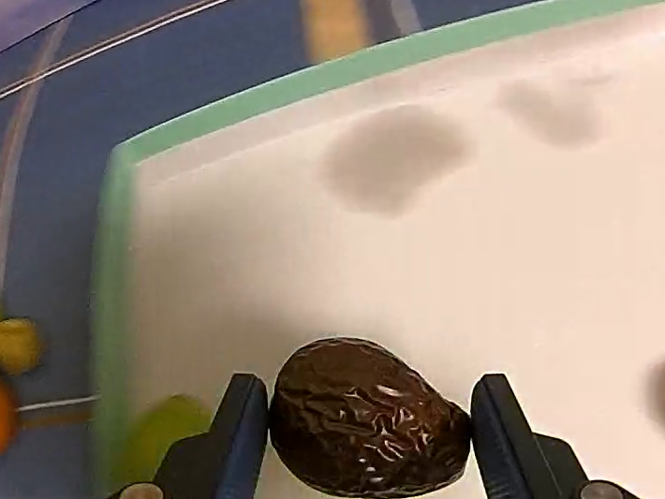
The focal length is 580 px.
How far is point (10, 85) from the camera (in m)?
0.34
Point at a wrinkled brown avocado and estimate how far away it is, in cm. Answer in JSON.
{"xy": [358, 424], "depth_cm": 9.9}
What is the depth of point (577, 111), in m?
0.21
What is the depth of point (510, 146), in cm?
21.5
